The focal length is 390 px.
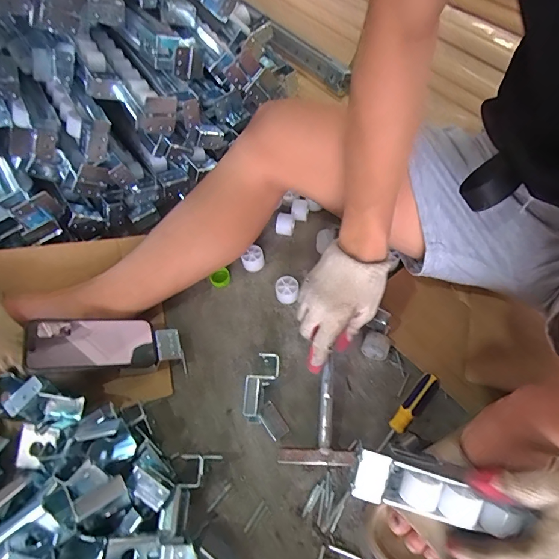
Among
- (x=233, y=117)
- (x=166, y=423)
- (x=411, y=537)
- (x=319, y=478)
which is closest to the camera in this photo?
(x=411, y=537)

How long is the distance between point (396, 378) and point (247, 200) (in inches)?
12.55

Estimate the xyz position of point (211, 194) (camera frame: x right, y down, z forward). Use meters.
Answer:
(-0.092, -0.116, 0.531)

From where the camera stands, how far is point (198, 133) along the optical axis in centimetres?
60.1

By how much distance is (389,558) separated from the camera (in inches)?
15.37

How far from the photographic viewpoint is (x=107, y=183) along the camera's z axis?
596mm

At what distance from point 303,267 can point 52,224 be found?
0.372m

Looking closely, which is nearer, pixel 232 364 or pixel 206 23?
pixel 232 364

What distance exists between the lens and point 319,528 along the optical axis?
42.6 centimetres

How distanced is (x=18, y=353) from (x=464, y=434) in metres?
0.513

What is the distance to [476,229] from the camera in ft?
1.451

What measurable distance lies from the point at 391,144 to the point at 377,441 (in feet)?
1.150

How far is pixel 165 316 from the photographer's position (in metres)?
0.590

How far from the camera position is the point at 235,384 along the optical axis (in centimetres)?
52.2

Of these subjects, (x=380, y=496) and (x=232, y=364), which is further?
(x=232, y=364)

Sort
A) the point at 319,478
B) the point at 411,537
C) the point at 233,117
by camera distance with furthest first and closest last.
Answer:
the point at 233,117 > the point at 319,478 > the point at 411,537

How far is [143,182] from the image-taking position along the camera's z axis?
0.612 m

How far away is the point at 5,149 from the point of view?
22.76 inches

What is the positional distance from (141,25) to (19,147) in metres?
0.272

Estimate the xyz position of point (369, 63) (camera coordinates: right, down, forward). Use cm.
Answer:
(8.7, -20.9, 37.9)

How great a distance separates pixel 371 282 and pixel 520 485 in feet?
0.764

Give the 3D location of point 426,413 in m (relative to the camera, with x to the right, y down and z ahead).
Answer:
(0.192, 0.175, 0.497)

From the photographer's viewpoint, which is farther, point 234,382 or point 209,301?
point 209,301
